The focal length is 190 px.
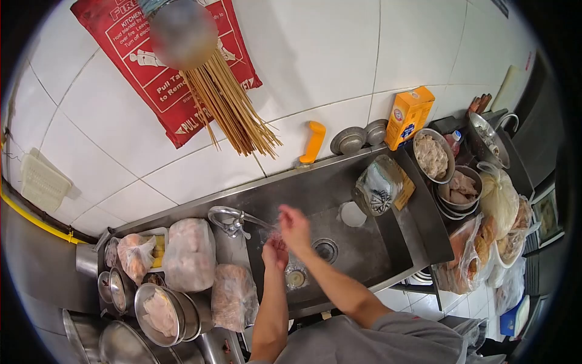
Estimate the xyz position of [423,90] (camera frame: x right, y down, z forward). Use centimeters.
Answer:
(35.5, -23.5, 33.3)

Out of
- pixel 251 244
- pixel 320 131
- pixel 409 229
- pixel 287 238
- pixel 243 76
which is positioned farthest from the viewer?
pixel 251 244

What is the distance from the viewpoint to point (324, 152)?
1.630ft

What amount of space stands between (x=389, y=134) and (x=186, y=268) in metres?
0.674

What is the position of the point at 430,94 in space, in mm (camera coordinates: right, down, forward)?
(370, -224, 324)

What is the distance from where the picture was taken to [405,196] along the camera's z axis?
51.2 cm

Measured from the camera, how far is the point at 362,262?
2.174 feet

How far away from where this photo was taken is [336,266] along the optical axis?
0.692 metres

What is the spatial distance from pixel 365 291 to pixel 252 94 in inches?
17.74

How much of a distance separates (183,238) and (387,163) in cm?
66.2

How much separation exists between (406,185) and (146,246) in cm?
83.5

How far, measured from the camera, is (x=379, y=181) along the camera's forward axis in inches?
18.01

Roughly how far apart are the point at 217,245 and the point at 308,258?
1.147 ft

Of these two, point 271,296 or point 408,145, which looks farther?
point 408,145

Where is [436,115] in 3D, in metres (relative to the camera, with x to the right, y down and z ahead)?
(0.540, -0.241, 0.465)

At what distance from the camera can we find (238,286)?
48.3 cm

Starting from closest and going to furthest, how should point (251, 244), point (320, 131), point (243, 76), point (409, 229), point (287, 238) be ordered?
point (243, 76)
point (320, 131)
point (287, 238)
point (409, 229)
point (251, 244)

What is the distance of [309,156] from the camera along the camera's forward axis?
47.2cm

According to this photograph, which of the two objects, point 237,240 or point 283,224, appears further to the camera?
point 237,240

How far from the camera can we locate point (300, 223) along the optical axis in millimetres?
442

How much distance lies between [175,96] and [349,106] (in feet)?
1.124

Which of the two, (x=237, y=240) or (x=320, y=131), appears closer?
(x=320, y=131)

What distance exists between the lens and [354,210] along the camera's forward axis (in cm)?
75.3
